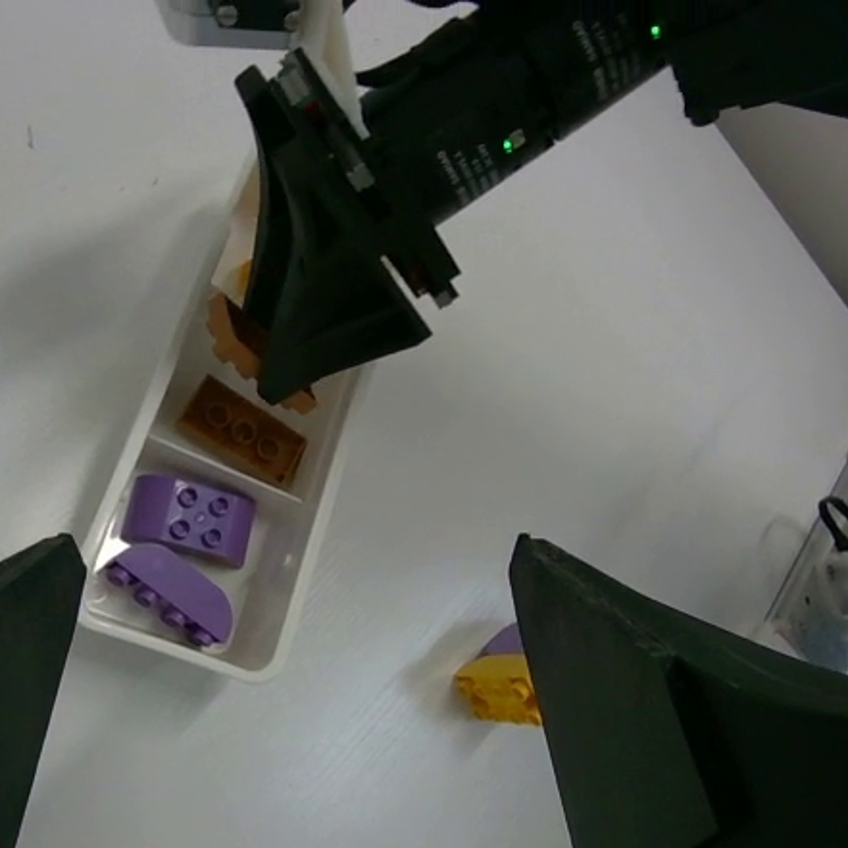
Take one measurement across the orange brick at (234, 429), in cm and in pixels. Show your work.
Real span ≈ 6.7 cm
Edges: (189, 400), (297, 471)
Apparent span = √((297 - 189)² + (471 - 400)²) = 129 px
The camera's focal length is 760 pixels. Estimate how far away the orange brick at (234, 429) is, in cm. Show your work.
Depth = focal length · real span / apparent span = 760 · 6.7 / 129 = 39.5 cm
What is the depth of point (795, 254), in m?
0.683
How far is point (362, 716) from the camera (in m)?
0.397
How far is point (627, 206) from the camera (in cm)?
59.7
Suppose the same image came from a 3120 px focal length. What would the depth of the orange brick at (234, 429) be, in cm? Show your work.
Depth = focal length · real span / apparent span = 3120 · 6.7 / 129 = 162.0 cm
